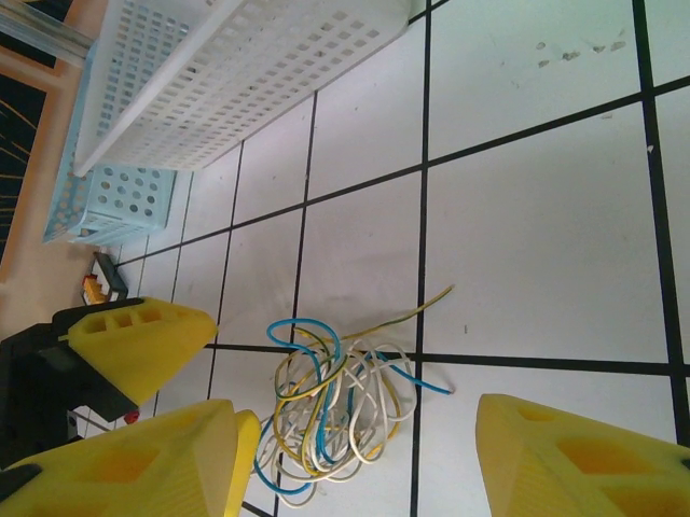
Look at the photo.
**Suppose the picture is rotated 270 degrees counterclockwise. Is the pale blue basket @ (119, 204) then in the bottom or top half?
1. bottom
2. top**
2

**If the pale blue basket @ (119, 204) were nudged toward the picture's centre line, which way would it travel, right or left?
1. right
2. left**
1

